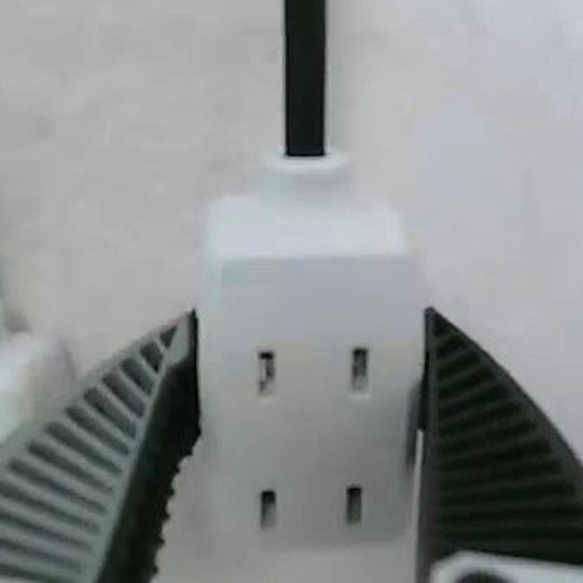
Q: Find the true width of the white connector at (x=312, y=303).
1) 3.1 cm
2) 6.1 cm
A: 1)
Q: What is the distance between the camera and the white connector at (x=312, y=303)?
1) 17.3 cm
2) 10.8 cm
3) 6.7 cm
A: 2)
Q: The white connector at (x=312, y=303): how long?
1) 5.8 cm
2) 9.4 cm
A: 1)
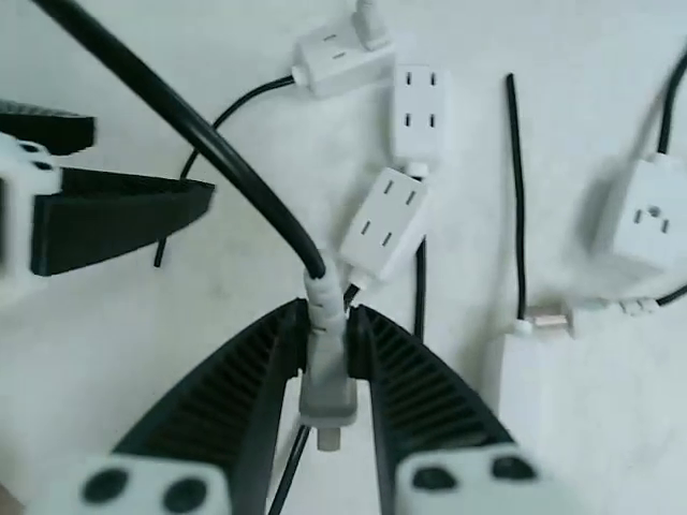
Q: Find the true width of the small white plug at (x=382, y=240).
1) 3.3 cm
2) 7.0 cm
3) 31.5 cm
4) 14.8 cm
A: 1)
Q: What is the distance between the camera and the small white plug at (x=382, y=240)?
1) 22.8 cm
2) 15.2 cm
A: 1)
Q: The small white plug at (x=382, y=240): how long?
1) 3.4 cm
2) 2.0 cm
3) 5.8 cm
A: 3)
